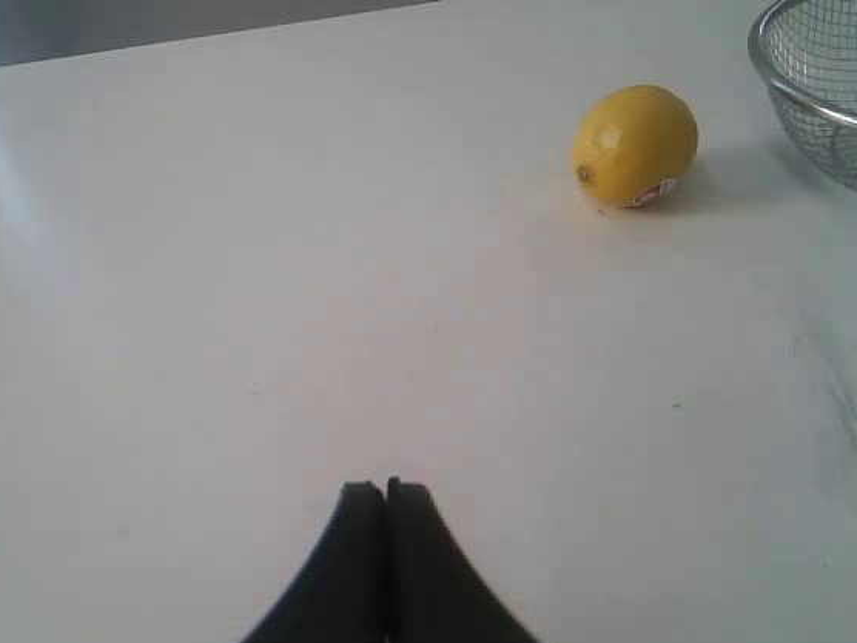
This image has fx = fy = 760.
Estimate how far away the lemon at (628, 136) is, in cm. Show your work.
Real size ≈ 5.5 cm
Edges: (605, 98), (662, 193)
Size in the image = √((662 - 605)² + (193 - 98)²) = 111 px
Depth = focal length · real size / size in the image = 760 · 5.5 / 111 = 37.7 cm
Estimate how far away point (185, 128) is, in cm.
53.5
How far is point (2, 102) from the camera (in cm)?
61.0
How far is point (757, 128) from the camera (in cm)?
44.6
